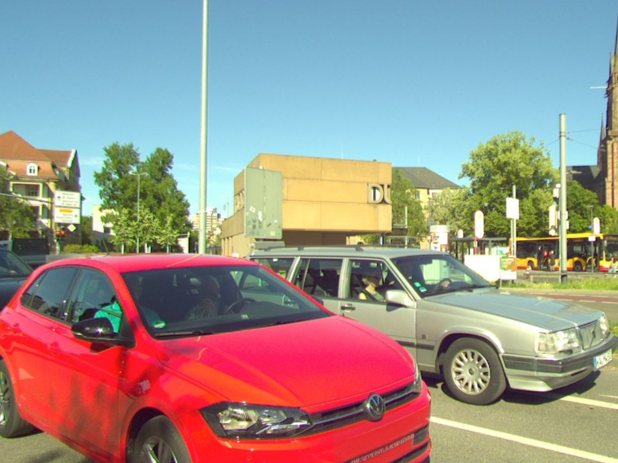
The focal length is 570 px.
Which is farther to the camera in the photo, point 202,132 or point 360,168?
point 360,168

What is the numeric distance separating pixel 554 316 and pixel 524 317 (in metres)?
0.37

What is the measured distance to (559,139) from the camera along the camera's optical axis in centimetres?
2318

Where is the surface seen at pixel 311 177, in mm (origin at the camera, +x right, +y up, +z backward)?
(224, 3489, -37675)

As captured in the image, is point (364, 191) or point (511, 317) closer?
point (511, 317)

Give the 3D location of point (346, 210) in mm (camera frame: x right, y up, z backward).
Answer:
(2537, 1363, -38146)

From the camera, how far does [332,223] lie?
3790cm

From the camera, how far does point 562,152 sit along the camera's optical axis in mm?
22761

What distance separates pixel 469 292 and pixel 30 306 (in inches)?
155

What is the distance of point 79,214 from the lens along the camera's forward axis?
46620mm

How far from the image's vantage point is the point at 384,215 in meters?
38.8

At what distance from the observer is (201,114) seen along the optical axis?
15423 millimetres

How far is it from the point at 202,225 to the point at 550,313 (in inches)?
447

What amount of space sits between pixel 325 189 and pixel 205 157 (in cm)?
2288

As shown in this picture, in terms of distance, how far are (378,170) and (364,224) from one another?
3.82 metres

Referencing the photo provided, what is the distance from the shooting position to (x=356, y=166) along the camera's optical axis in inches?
1515

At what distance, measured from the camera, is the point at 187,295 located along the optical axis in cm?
564

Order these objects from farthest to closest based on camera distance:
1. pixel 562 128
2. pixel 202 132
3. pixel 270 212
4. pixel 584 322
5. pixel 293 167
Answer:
pixel 293 167
pixel 562 128
pixel 202 132
pixel 270 212
pixel 584 322

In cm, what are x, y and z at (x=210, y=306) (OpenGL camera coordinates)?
(-79, -59, -477)

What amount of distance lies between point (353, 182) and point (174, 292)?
1315 inches

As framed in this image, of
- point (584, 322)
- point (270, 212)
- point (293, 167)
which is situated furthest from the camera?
point (293, 167)

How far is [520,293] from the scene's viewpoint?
5752 millimetres

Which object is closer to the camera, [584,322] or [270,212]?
[584,322]
